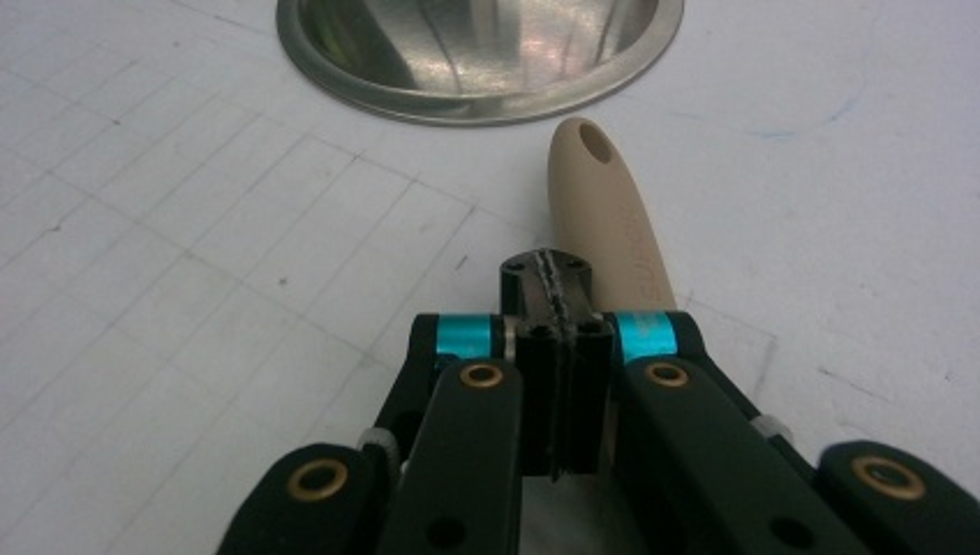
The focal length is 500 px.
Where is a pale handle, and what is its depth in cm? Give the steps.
Position in the image: (604, 230)
Opposite edges: (554, 236), (644, 206)
Apparent size = √((644 - 554)² + (236 - 206)²) = 95 px
Real size ≈ 1.9 cm
Distance from the camera = focal length · real size / apparent size = 500 · 1.9 / 95 = 10.0 cm
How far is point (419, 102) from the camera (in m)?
0.150
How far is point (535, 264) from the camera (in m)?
0.089
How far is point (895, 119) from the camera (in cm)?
14.5
